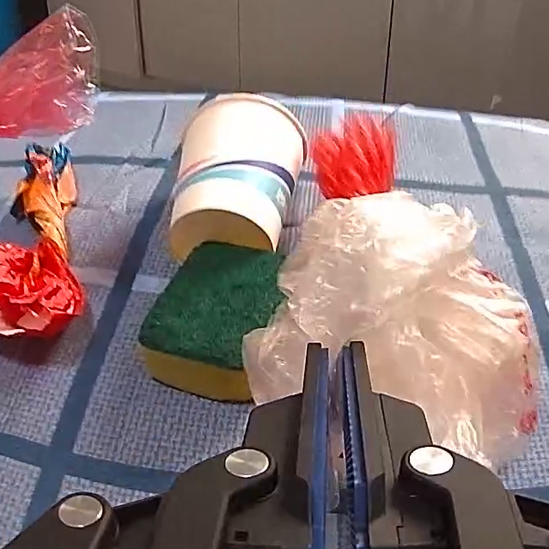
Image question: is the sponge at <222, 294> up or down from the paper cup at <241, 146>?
Down

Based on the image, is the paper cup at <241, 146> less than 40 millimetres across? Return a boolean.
False

